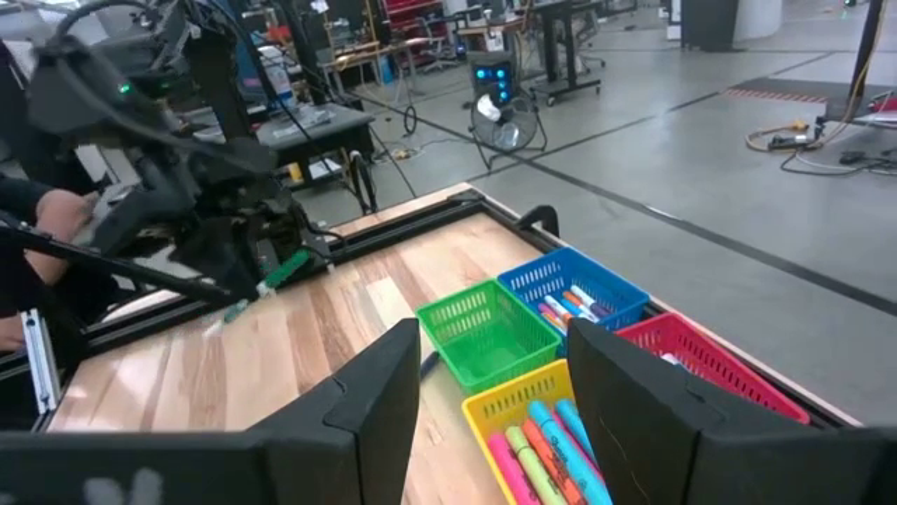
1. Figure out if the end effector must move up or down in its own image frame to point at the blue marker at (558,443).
For the fingers to point right at the blue marker at (558,443), the wrist-cam view says move down.
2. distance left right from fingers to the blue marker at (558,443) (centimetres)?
The sideways correction needed to align the end effector with the blue marker at (558,443) is 8.1 cm to the right.
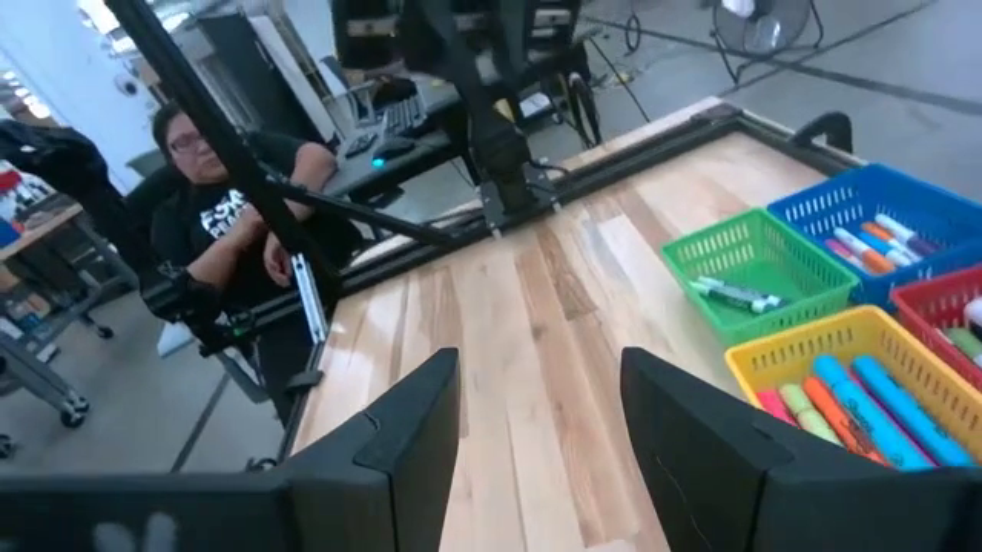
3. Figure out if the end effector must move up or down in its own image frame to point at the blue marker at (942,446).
For the fingers to point right at the blue marker at (942,446), the wrist-cam view says move down.
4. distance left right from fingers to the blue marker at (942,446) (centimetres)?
The sideways correction needed to align the end effector with the blue marker at (942,446) is 26.0 cm to the right.
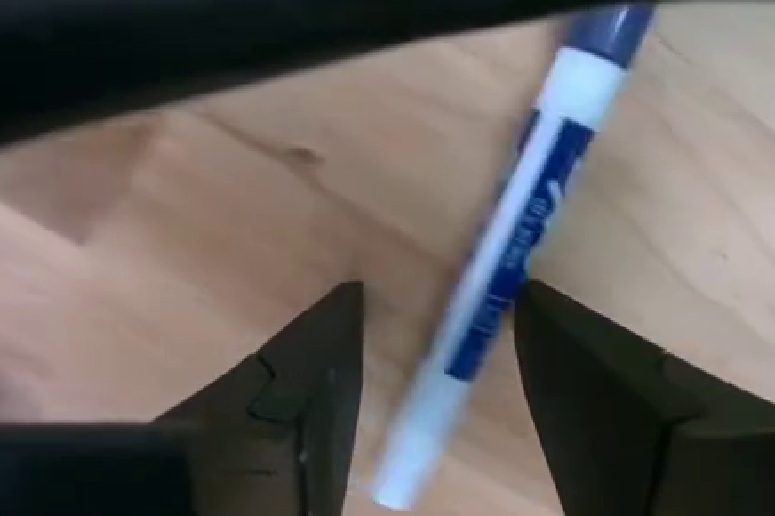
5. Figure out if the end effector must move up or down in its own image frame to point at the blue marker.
For the fingers to point right at the blue marker, the wrist-cam view says move up.
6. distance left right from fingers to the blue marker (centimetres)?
The sideways correction needed to align the end effector with the blue marker is 2.4 cm to the right.
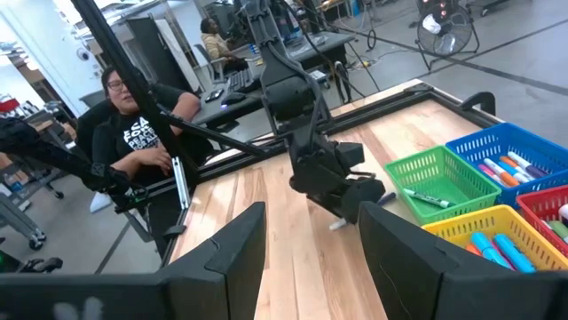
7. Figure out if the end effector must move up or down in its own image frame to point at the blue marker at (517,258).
For the fingers to point right at the blue marker at (517,258), the wrist-cam view says move down.
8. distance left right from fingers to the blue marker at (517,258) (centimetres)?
The sideways correction needed to align the end effector with the blue marker at (517,258) is 26.0 cm to the right.
